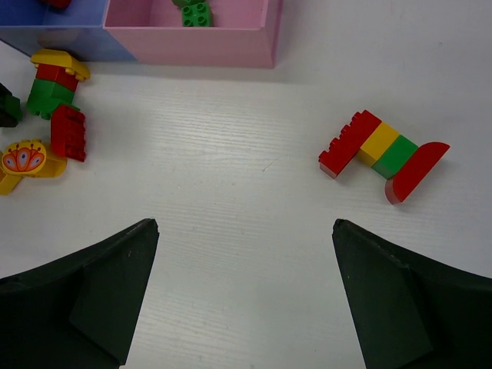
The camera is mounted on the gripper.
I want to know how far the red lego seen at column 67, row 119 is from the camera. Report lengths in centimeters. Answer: That's 34.8 cm.
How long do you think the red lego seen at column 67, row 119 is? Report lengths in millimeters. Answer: Roughly 60 mm.
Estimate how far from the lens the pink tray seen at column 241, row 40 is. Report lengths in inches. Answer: Estimated at 11.3 in.
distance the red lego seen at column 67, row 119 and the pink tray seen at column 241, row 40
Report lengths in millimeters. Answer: 220 mm
